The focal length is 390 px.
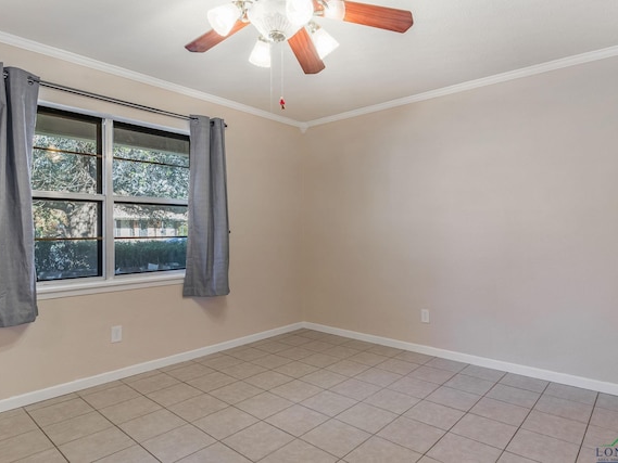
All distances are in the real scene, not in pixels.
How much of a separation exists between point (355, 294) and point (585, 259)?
213cm

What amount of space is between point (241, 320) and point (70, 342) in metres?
1.54

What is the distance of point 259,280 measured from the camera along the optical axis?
4221 millimetres

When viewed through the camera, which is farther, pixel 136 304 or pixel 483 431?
pixel 136 304

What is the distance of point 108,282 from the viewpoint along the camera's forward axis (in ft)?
10.2

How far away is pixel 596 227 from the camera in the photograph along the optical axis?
9.11 feet

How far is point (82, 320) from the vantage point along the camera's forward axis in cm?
297

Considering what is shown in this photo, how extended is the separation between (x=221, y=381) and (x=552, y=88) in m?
3.43

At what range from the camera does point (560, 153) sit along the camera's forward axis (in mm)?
2915

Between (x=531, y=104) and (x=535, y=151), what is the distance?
375 millimetres

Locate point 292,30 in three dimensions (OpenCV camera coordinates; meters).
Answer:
(-0.07, -0.92, 1.79)

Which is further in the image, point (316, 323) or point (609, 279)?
point (316, 323)

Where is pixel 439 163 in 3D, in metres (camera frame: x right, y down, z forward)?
(1.20, -0.63, 3.57)

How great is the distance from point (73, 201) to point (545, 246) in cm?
363

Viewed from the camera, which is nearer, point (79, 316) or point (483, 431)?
point (483, 431)

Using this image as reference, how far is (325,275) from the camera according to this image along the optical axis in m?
4.51

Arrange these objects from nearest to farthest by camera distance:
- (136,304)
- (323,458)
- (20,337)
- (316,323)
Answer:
(323,458)
(20,337)
(136,304)
(316,323)

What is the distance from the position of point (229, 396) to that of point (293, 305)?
1.85 metres

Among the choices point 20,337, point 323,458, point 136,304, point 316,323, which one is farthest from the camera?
point 316,323

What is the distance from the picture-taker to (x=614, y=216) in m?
2.71

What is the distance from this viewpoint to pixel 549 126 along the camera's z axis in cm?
296

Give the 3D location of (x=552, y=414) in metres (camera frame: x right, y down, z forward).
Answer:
(1.56, 1.17, 2.45)

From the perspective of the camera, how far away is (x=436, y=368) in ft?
10.9
